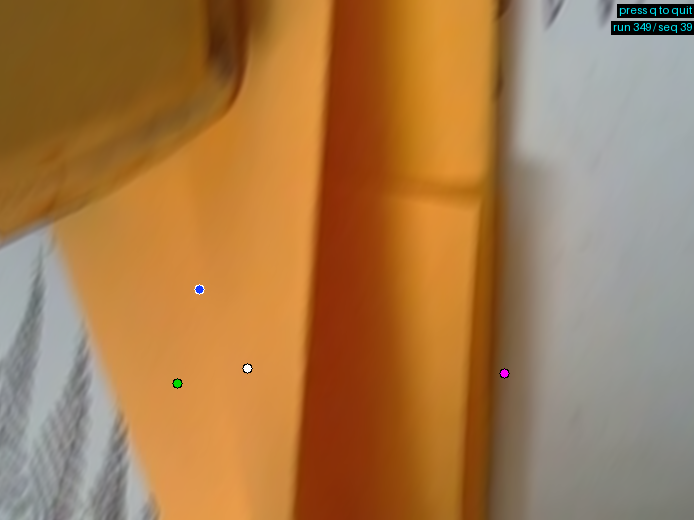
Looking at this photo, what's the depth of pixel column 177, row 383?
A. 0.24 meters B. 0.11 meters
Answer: B
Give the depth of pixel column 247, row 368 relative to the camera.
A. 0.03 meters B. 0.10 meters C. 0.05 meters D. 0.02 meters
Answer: B
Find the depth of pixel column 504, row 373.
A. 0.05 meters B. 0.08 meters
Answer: B
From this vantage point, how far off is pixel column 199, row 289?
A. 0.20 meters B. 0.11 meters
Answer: B
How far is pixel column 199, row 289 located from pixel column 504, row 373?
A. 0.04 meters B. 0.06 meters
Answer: A
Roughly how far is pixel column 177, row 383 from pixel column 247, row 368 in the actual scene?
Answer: 0.02 meters
